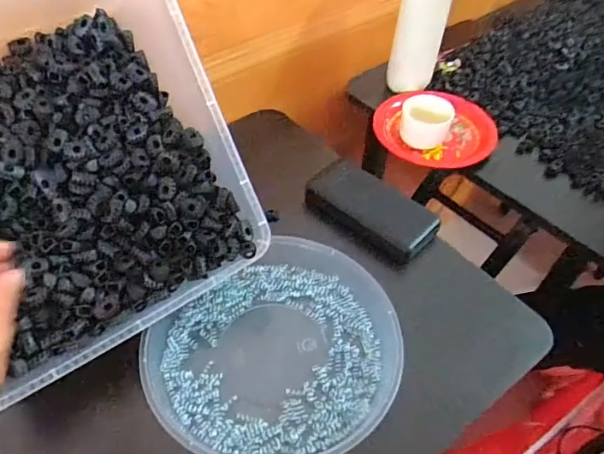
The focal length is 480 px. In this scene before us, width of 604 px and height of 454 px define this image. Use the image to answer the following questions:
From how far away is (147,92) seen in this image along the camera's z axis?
18.03 inches

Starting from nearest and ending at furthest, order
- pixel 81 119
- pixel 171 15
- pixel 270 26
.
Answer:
pixel 171 15, pixel 81 119, pixel 270 26

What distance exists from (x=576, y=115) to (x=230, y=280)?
1.876ft

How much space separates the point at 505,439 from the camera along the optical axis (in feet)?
2.748

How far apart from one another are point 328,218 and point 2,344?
0.417 metres

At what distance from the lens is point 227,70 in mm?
660

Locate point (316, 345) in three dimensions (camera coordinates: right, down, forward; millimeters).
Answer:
(13, 118, 465)

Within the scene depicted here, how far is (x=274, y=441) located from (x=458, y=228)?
1.793 feet

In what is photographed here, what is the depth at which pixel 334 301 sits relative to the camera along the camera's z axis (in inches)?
19.49

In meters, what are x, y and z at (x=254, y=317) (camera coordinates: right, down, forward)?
(-0.049, 0.094, 0.484)

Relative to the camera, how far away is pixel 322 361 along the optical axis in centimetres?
45.3

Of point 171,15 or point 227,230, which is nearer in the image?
point 171,15

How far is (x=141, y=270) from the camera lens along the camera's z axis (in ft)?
1.390

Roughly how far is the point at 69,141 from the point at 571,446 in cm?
74.6

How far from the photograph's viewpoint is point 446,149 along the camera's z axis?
68.0cm

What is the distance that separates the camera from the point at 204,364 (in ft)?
1.464

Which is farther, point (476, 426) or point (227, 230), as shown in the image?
point (476, 426)

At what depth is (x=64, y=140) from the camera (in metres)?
0.436

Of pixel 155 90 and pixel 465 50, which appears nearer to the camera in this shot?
pixel 155 90

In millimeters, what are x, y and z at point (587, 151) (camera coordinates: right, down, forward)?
(394, -103, 680)

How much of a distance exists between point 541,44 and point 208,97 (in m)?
0.619

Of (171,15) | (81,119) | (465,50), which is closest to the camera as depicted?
(171,15)

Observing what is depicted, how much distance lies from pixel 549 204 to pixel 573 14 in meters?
0.405
